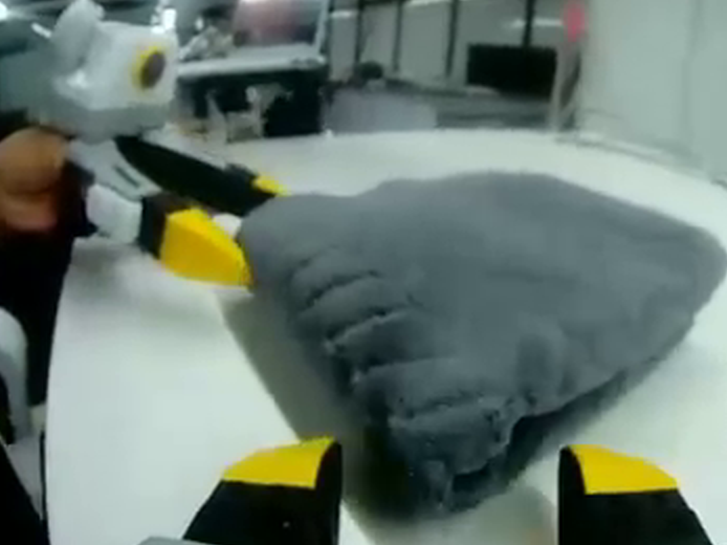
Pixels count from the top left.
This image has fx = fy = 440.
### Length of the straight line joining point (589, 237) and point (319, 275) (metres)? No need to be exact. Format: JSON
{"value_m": 0.11}

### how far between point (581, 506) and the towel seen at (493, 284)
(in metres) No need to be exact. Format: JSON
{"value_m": 0.08}

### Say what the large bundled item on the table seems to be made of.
Soft, fuzzy fabric

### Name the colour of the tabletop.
The tabletop is white.

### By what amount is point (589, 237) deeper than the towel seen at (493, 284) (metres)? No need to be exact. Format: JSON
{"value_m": 0.03}

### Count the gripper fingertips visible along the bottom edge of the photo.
There are two gripper fingertips along the bottom edge.

